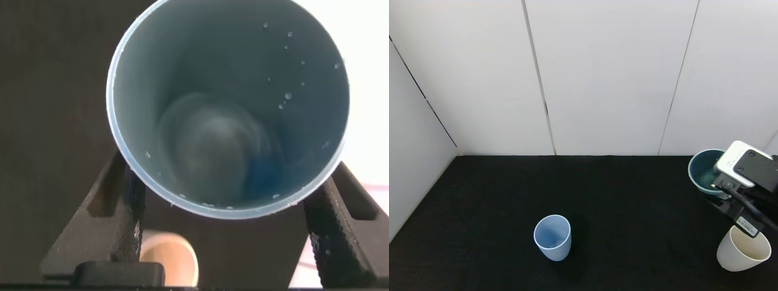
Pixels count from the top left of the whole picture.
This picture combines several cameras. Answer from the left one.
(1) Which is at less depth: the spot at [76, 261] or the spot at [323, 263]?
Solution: In the comparison between the spot at [76, 261] and the spot at [323, 263], the closer to the camera is the spot at [76, 261].
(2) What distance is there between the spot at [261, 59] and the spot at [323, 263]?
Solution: In the real scene, the spot at [261, 59] and the spot at [323, 263] are separated by 8.1 cm, point to point.
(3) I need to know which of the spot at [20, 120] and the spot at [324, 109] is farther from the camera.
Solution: Between the spot at [20, 120] and the spot at [324, 109], the object deeper in the scene is the spot at [20, 120].
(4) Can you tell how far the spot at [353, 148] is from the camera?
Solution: The spot at [353, 148] is at a depth of 50.8 cm.
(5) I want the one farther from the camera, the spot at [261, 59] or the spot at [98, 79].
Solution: Of the spot at [261, 59] and the spot at [98, 79], the more distant from the viewpoint is the spot at [98, 79].
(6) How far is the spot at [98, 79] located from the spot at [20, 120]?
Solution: The direct distance between the spot at [98, 79] and the spot at [20, 120] works out to 9.9 cm.
